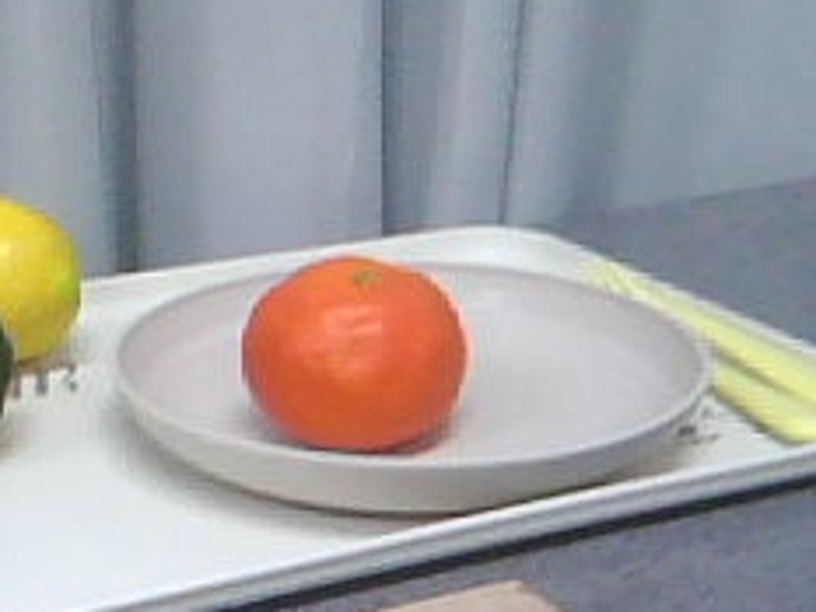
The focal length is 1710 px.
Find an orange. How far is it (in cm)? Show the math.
Location: (358, 351)
Edge pixels: (242, 342), (465, 364)
Apparent size = √((465 − 242)² + (364 − 342)²) = 224 px
Actual size ≈ 7.0 cm
Distance from the camera = focal length × actual size / apparent size = 1710 × 7.0 / 224 = 53.4 cm
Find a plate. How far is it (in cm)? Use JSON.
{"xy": [583, 382], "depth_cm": 61.1}
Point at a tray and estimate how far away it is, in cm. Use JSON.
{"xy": [68, 533], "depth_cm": 51.2}
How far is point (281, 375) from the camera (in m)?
0.53
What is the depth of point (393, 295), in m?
0.54
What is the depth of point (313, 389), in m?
0.53
